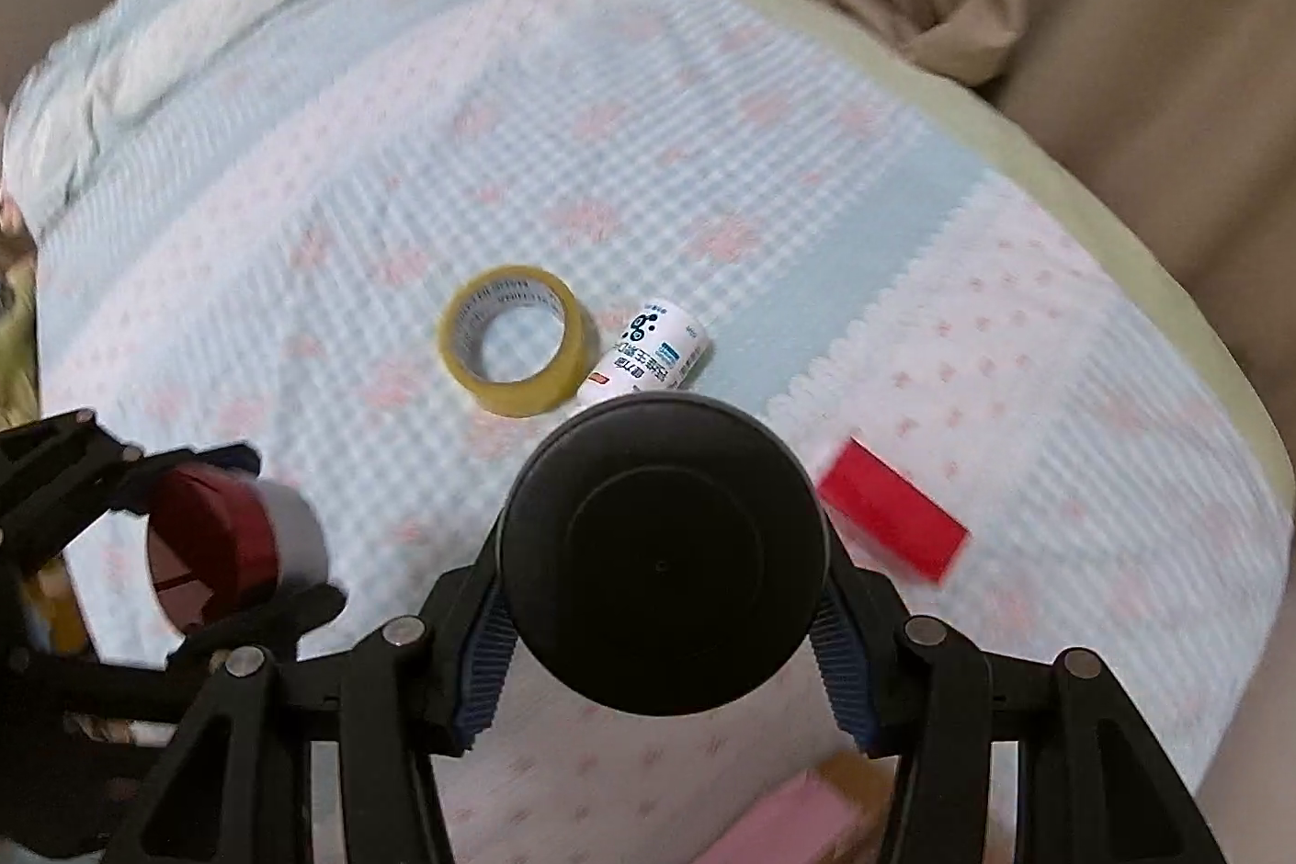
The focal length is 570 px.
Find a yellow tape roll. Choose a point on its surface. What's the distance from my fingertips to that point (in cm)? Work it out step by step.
Where the fingertips would meet: pixel (664, 527), depth ≈ 12.9 cm
Yellow tape roll: pixel (508, 287), depth ≈ 37.1 cm
Forward = object depth - fingertip depth = 37.1 - 12.9 = 24.2 cm
Right of the fingertips ≈ -10.3 cm
Down from the fingertips ≈ -9.4 cm
Distance = sqrt(forward^2 + right^2 + down^2) = sqrt(24.2^2 + (-10.3)^2 + (-9.4)^2) = 27.9 cm
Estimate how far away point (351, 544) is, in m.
0.322
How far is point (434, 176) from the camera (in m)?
0.439
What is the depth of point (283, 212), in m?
0.429
